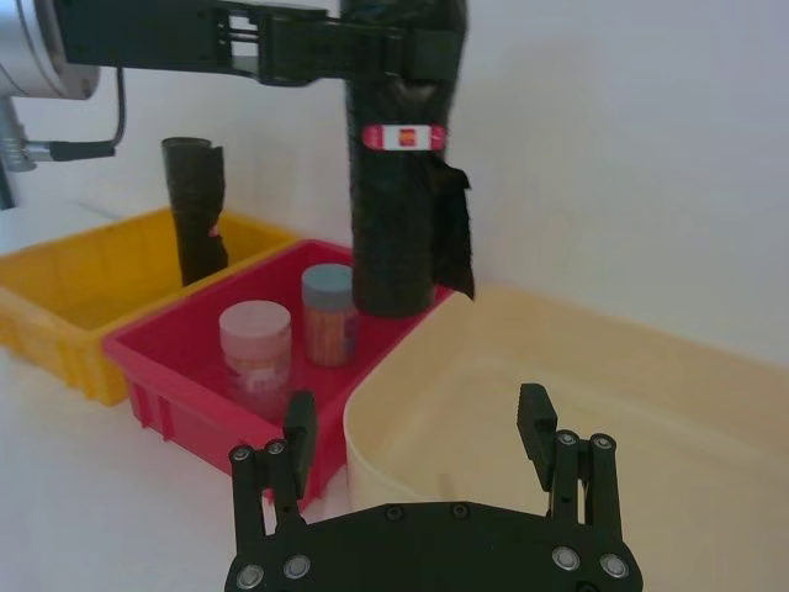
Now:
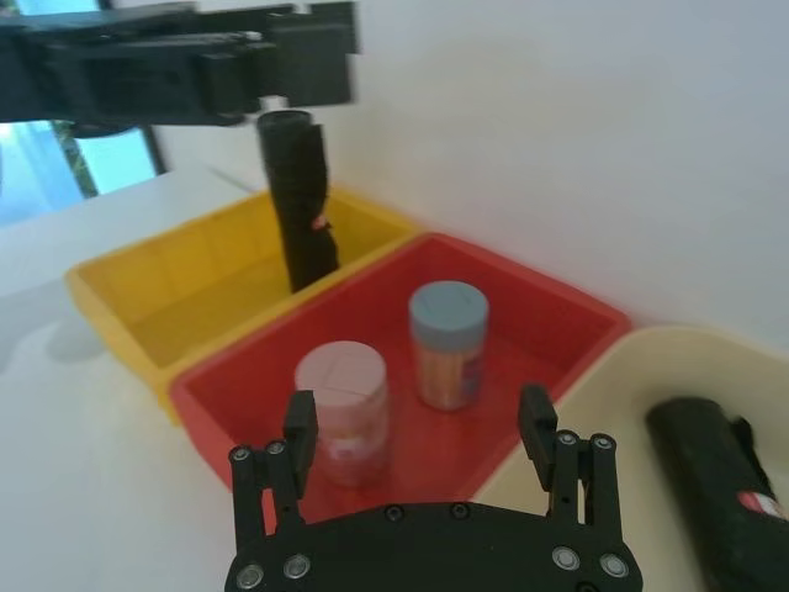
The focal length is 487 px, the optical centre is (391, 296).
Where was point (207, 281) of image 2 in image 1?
[97, 287]
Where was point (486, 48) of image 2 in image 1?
hidden
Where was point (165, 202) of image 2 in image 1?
[33, 224]
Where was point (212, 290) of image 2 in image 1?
[103, 294]
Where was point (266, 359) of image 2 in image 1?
[179, 329]
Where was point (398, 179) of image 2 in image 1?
[282, 198]
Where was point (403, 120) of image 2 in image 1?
[289, 150]
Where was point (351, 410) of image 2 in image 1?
[268, 339]
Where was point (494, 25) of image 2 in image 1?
hidden
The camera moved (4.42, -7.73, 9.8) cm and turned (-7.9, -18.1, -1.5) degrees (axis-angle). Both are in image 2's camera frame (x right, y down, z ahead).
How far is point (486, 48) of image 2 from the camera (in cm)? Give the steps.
Match in image 1: hidden, so can't triangulate
Depth by eye ≈ 27.5 cm
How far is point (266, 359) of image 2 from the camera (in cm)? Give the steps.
Match in image 1: (179, 329)
Lens distortion: small
Without the rotation = (179, 329) rotated by (7.9, 18.1, 1.5) degrees = (345, 258)
Disparity in y = 258 - 359 = -101 px
Pixels from centre = 258 - 296 = -38 px
Depth = (focal length · move down - pixels from centre · move ahead) / disparity = (487 · (-7.73) - (-38) · 9.8) / (-101) = (-3764.51 - (-372.4)) / (-101) = -3392.11 / (-101) = 33.6 cm
